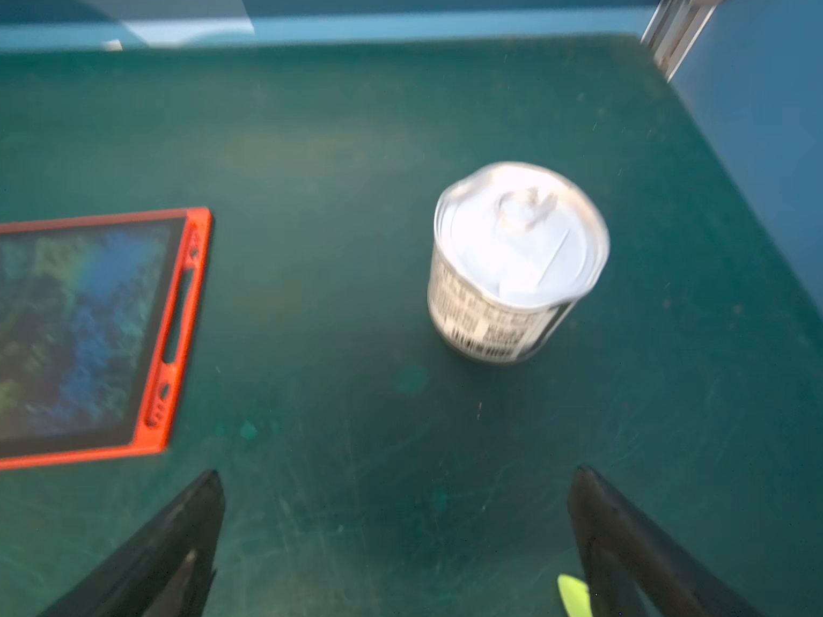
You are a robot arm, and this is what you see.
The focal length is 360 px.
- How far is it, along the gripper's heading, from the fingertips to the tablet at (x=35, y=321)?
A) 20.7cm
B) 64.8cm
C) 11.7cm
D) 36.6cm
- C
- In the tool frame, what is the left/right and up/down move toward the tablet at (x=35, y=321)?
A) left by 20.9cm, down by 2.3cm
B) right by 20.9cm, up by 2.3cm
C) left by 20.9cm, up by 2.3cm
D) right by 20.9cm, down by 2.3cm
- A
